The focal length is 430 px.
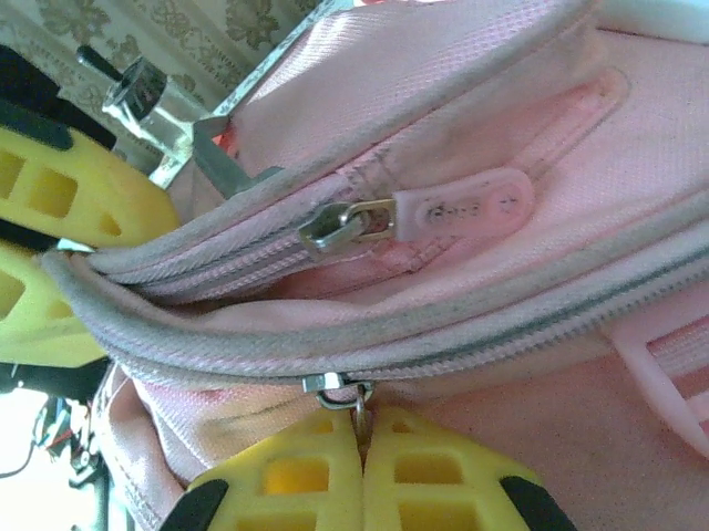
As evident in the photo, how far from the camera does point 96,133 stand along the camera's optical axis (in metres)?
0.157

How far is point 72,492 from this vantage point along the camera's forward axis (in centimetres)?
35.5

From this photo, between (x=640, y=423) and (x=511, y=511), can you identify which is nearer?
(x=511, y=511)

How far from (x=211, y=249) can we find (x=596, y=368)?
78 mm

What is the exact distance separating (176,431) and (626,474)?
0.089 meters

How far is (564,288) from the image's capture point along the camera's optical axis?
0.072 metres

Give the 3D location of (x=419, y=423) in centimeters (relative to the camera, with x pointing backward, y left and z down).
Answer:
(-8.1, -1.2, 3.0)

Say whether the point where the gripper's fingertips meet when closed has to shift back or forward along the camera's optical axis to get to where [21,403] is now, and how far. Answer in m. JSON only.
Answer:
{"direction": "forward", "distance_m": 0.384}

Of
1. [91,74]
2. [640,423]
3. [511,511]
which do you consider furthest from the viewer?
[91,74]

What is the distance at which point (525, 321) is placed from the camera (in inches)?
2.81

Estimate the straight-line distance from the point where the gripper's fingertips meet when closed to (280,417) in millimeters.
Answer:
18

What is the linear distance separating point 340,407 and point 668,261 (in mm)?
62

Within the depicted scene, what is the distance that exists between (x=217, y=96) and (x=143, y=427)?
559 mm

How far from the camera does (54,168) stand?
0.101 metres

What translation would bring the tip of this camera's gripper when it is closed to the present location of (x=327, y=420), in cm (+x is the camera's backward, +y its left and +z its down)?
(1.0, 0.7, -0.6)

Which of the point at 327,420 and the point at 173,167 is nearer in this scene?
the point at 327,420

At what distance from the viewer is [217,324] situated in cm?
7.8

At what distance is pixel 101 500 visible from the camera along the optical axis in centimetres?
32.7

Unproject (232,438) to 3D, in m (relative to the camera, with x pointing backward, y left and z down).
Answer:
(-0.090, 0.026, 0.036)

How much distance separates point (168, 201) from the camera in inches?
4.97

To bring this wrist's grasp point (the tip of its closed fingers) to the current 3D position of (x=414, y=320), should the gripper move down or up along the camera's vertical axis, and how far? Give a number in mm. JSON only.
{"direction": "up", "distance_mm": 26}

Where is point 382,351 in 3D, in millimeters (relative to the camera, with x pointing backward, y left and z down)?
(-73, -4, 15)

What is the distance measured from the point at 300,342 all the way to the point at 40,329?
65 millimetres

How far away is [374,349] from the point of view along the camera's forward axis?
7.4 cm

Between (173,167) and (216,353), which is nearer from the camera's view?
(216,353)

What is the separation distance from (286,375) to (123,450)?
6.7cm

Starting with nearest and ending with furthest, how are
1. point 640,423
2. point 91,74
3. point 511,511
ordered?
point 511,511 → point 640,423 → point 91,74
